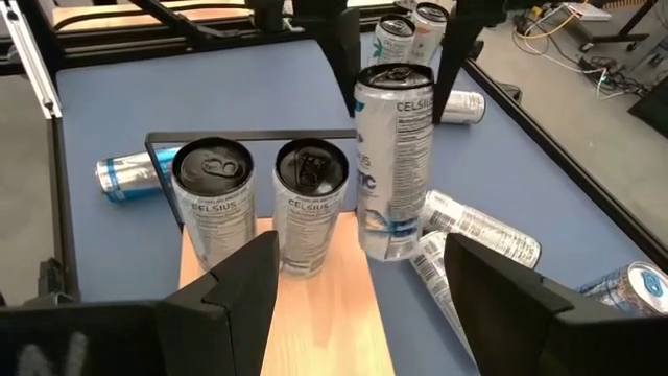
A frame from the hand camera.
Question: What's the actual width across the held can in inches? Answer in JSON.
Answer: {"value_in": 2.0}

Question: What is the maximum extent of the held can in inches? Answer in JSON.
Answer: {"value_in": 6.1}

Question: For the log: distance between the held can near (x=394, y=162) and the shelf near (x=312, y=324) in inches? Answer in JSON.
Answer: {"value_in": 7.2}

